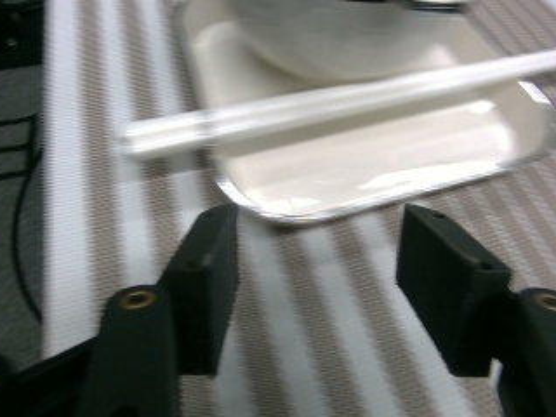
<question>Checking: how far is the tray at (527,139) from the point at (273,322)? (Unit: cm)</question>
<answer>It comes to 14 cm.</answer>
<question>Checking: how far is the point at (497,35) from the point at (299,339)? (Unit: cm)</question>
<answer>It comes to 22 cm.</answer>
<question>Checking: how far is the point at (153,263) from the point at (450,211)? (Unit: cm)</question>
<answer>It comes to 12 cm.</answer>
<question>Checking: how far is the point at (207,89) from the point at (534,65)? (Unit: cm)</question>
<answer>It comes to 16 cm.</answer>
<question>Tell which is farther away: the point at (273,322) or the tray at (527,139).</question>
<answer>The more distant is the tray at (527,139).</answer>
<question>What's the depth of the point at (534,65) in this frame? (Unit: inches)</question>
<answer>7 in.</answer>
